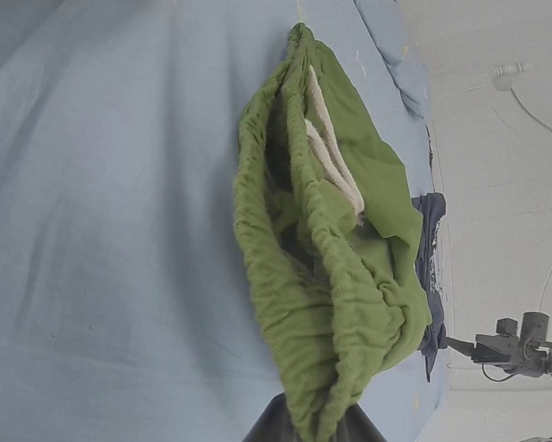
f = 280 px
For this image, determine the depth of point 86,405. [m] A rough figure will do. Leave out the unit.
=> 0.08
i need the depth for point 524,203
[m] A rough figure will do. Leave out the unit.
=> 0.79
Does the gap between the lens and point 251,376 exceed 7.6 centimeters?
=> yep
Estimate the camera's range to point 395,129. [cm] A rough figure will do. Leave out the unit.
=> 60
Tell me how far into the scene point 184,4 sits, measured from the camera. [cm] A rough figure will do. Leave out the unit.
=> 15
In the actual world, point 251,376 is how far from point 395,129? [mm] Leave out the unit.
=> 616
